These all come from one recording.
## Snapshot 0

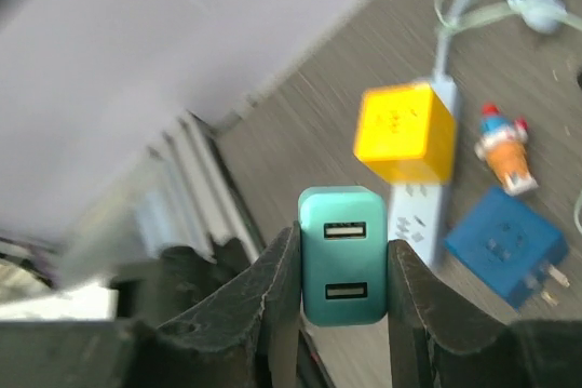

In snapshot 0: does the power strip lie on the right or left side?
right
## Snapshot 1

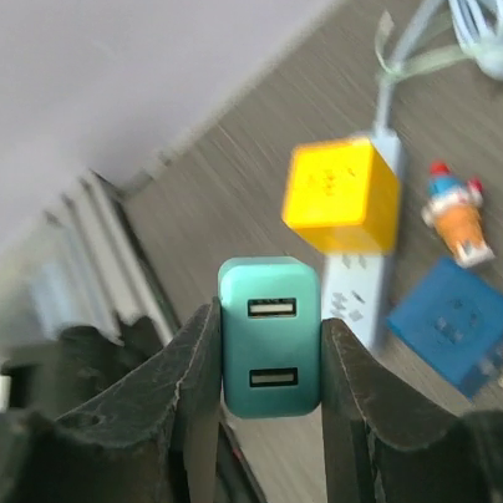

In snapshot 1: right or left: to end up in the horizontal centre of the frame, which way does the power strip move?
left
